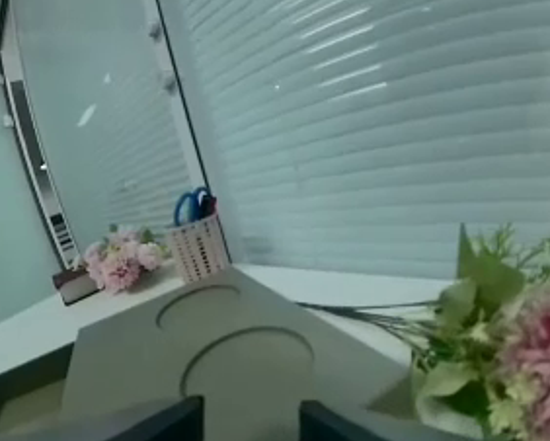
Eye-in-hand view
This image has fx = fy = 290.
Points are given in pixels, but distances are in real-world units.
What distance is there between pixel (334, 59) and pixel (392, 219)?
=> About 19.4 cm.
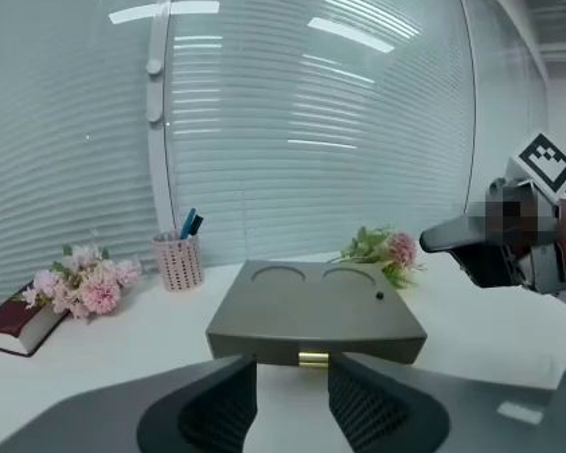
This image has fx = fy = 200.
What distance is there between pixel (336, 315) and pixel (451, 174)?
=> About 77.8 cm.
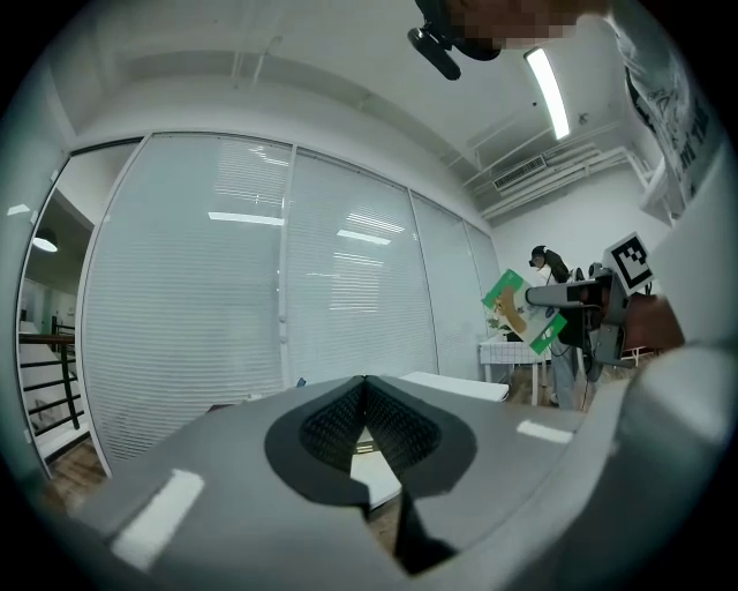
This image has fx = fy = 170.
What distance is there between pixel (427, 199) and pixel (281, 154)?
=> About 147.2 cm.
